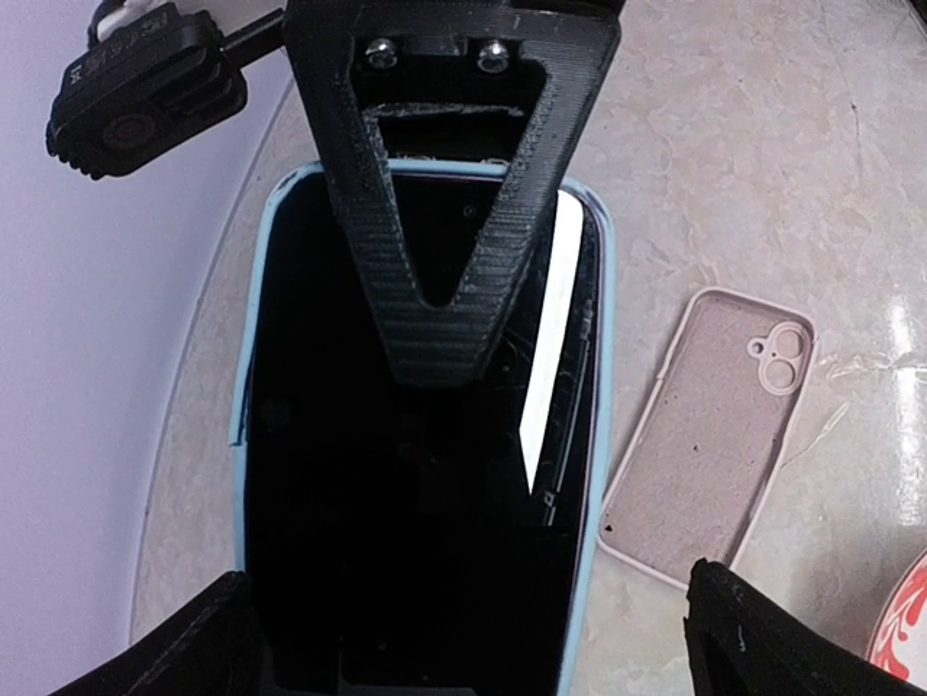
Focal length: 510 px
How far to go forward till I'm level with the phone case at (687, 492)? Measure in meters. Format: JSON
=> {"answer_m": 0.114}
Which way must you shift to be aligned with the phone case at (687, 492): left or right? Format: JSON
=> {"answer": "right"}
